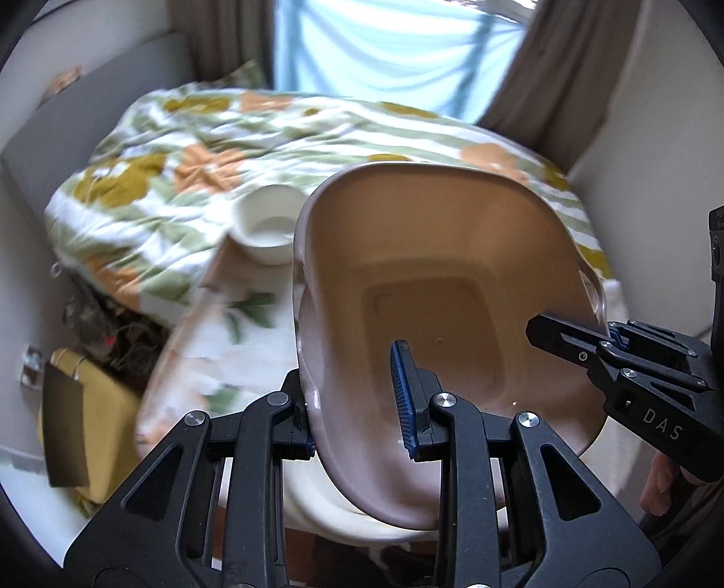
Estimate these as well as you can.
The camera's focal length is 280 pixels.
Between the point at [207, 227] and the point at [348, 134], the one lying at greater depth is the point at [348, 134].
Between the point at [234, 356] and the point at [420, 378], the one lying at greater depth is the point at [234, 356].
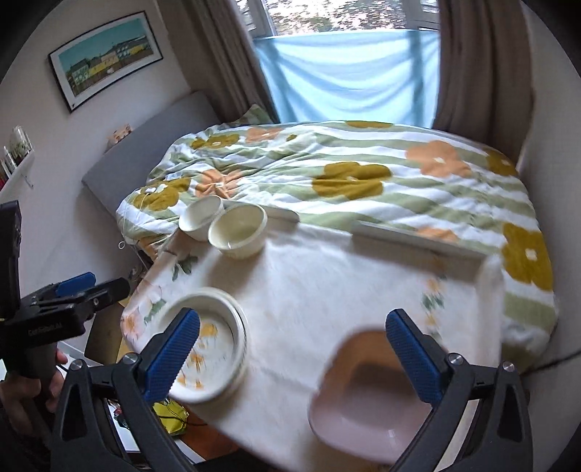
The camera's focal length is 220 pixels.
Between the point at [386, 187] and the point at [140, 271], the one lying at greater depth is the point at [140, 271].
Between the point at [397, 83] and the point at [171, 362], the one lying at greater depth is the point at [397, 83].
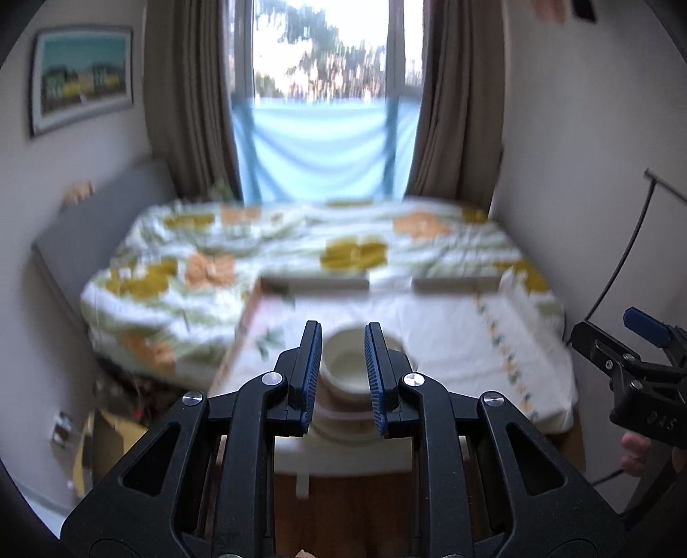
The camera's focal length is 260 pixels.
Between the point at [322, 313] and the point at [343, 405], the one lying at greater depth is the point at [322, 313].
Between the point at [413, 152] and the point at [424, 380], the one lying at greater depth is the point at [413, 152].
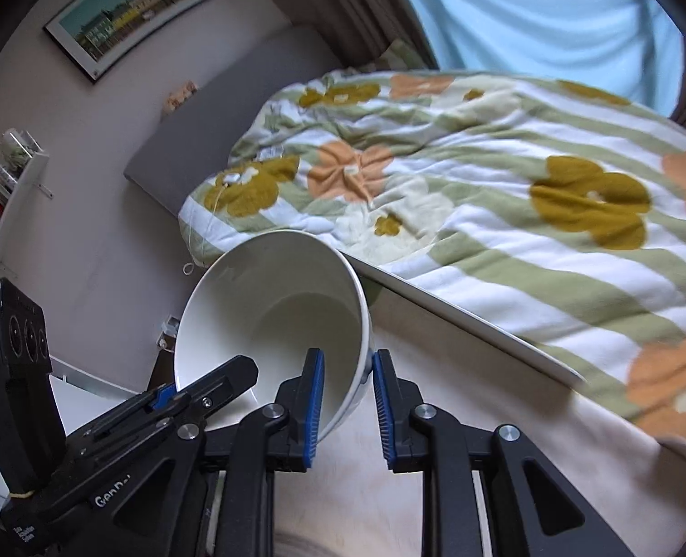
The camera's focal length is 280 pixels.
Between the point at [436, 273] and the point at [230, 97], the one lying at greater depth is the point at [230, 97].
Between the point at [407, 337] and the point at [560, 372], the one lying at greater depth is the point at [407, 337].
